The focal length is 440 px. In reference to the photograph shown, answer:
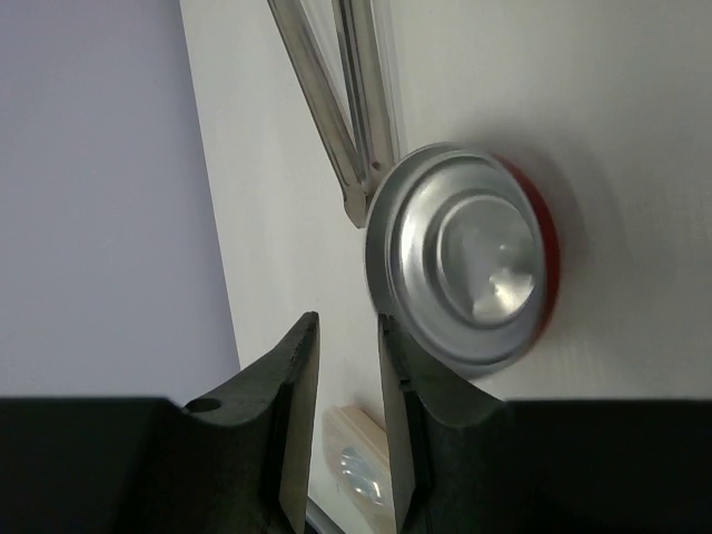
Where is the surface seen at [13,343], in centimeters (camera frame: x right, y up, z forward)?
(-41.3, -8.7, 51.6)

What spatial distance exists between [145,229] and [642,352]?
60.4cm

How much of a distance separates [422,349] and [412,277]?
8.1cm

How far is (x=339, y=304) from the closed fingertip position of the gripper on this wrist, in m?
0.15

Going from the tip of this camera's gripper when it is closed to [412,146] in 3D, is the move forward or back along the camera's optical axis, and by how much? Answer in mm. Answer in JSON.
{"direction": "forward", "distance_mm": 59}

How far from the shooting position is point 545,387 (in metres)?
0.16

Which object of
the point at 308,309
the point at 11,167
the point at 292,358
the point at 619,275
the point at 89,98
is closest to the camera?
the point at 292,358

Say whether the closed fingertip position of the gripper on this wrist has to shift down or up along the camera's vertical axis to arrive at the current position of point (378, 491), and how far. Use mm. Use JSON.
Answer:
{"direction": "down", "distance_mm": 108}

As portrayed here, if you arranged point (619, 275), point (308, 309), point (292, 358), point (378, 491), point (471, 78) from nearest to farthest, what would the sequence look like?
point (292, 358) < point (619, 275) < point (471, 78) < point (378, 491) < point (308, 309)

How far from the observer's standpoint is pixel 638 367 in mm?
132

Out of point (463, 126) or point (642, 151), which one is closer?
point (642, 151)

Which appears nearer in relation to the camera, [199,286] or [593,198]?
[593,198]

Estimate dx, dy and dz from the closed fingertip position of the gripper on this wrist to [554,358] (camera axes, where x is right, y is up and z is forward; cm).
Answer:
(7.4, -1.3, 0.8)

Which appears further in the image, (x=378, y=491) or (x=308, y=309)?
(x=308, y=309)

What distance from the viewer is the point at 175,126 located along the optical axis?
0.62 metres

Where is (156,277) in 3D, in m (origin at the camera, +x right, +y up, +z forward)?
(-0.278, -0.009, 0.597)

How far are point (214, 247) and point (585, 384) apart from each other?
0.57 meters

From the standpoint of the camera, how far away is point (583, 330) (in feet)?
0.48

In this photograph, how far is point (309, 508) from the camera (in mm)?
421

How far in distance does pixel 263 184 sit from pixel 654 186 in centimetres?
33.6

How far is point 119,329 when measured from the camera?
572 mm

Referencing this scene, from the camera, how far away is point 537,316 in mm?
153

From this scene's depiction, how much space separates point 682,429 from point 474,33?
169 mm

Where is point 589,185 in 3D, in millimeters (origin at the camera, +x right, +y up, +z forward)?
(73, 27, 136)

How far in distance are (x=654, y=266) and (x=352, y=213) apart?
137mm

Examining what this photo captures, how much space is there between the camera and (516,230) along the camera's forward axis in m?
0.15

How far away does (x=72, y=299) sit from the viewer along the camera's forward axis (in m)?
0.55
